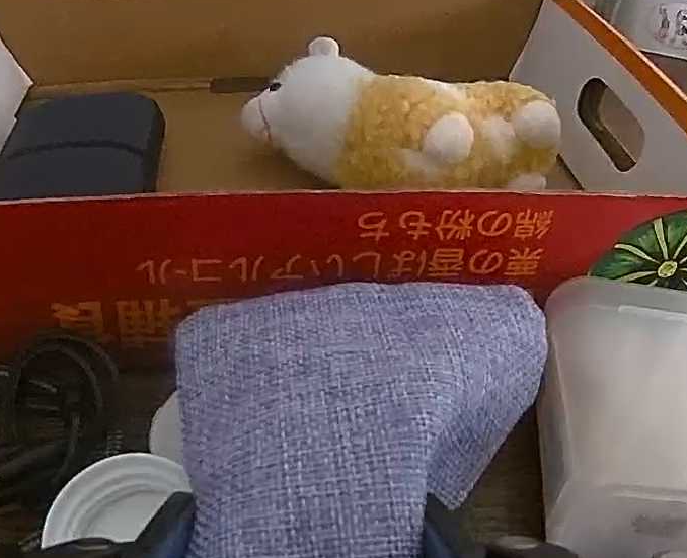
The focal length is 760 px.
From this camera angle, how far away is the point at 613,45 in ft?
1.112

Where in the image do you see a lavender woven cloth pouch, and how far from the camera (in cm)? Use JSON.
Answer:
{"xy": [344, 426], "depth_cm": 14.6}

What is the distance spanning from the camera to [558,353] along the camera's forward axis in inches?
8.48

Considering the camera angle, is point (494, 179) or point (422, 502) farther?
point (494, 179)

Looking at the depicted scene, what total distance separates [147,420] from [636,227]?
0.542 ft

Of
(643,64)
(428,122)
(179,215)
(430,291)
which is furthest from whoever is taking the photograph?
(643,64)

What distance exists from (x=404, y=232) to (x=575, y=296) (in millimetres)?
58

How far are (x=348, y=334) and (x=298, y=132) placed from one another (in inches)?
6.64

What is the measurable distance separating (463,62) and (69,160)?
239 mm

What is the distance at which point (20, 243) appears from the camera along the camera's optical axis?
20.2cm

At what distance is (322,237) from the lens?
21.5cm

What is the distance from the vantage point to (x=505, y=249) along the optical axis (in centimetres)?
22.8

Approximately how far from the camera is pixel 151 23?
0.390 meters

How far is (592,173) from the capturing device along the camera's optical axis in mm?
346

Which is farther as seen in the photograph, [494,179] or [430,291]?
[494,179]

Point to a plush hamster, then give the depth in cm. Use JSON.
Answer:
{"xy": [404, 133], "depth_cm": 27.9}

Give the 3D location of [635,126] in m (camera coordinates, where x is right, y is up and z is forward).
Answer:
(0.141, 0.075, 0.341)

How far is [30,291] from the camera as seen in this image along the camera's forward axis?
214 mm

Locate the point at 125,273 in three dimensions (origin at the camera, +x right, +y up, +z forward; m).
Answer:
(-0.063, 0.002, 0.214)

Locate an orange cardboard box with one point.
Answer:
[273,274]
